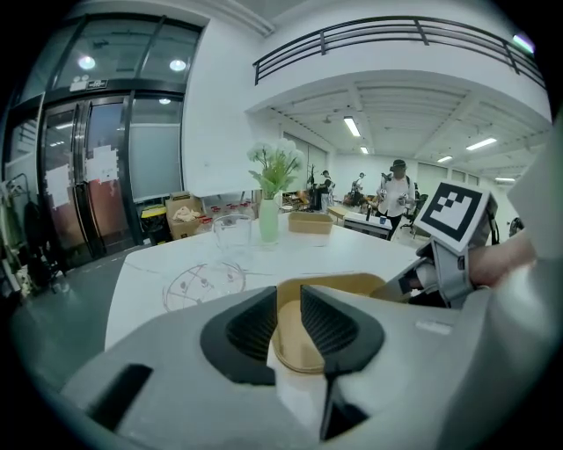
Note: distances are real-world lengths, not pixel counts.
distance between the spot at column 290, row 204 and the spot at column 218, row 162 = 2.2m
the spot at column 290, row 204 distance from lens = 3.8m
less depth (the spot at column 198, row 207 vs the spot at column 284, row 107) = The spot at column 198, row 207
